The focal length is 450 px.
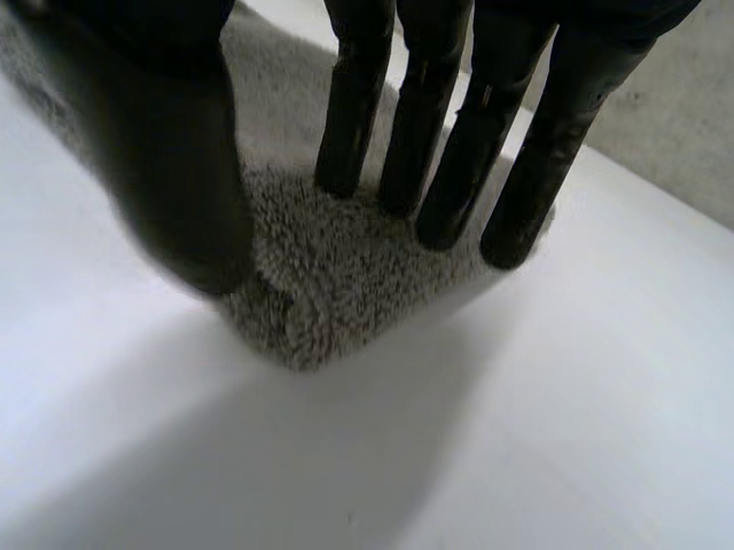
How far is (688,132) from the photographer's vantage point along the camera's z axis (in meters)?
0.53

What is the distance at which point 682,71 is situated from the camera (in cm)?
51.9

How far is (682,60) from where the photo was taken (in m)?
0.52

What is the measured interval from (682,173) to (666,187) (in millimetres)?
22

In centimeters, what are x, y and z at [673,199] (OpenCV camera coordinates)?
(37.7, -8.7, 54.3)

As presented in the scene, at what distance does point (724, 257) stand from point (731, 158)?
13.5 cm

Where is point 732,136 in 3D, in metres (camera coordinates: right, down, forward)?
(0.422, -0.154, 0.512)

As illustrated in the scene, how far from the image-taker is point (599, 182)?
0.50 m

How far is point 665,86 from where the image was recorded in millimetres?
533

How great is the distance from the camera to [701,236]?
487 millimetres

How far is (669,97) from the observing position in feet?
1.75

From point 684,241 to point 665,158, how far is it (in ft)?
0.49

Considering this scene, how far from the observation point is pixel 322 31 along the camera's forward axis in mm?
551

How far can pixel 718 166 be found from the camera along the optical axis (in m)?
0.53

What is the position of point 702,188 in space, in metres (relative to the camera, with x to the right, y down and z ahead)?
(0.412, -0.100, 0.542)
